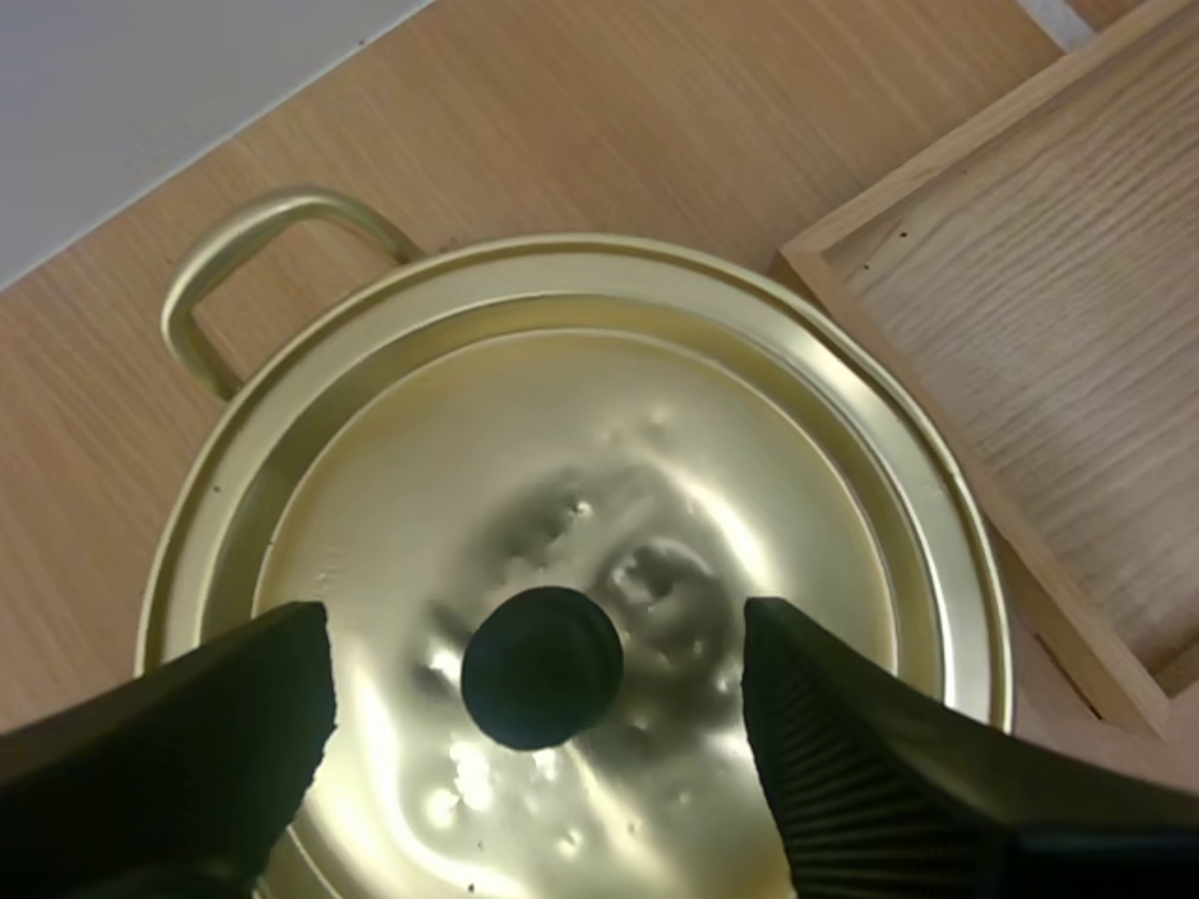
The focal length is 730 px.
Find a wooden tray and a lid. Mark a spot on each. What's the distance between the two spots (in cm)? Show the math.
Wooden tray: pixel (1014, 270), depth ≈ 21.4 cm
Lid: pixel (622, 422), depth ≈ 15.1 cm
Gap across the image ≈ 12.6 cm
Depth gap = 21.4 − 15.1 = 6.3 cm
Straight-line distance = √(gap across the image² + depth gap²) = √(12.6² + 6.3²) = 14.1 cm
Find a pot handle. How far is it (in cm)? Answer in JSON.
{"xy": [251, 225], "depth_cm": 14.1}
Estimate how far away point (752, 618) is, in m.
0.11
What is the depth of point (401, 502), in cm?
15.1
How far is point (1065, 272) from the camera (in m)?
0.21
